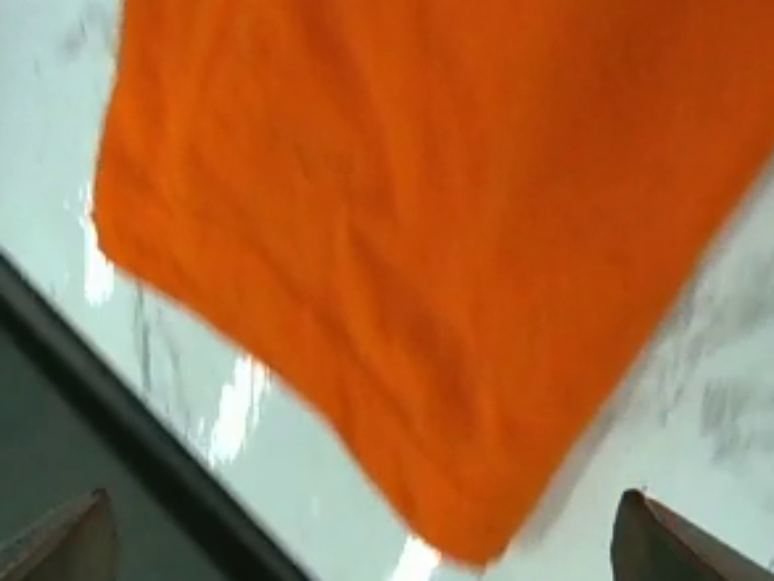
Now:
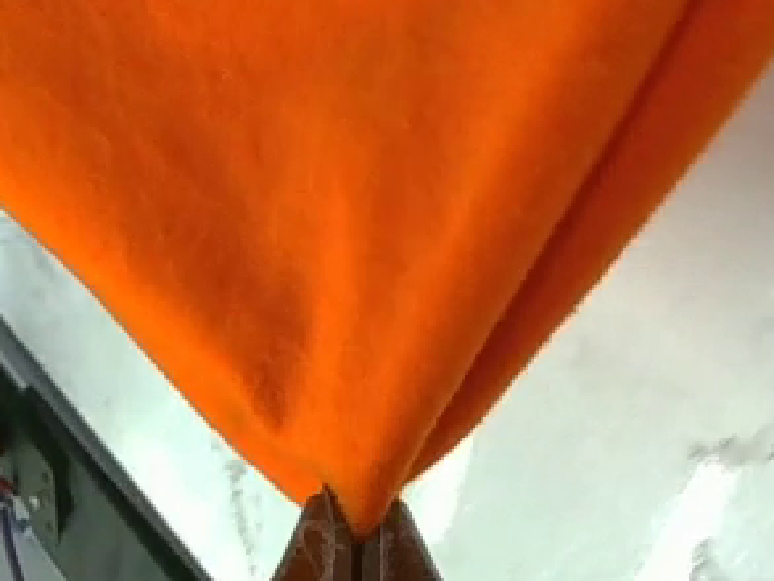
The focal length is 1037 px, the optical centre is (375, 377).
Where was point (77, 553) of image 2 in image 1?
out of view
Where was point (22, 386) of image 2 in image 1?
out of view
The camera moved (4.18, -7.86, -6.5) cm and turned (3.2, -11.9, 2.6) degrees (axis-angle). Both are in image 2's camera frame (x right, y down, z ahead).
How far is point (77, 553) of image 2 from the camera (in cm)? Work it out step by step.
Same point in image 1: out of view, so can't triangulate
Depth: about 56.5 cm
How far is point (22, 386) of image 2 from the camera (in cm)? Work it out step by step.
Same point in image 1: out of view, so can't triangulate
Depth: about 54.0 cm
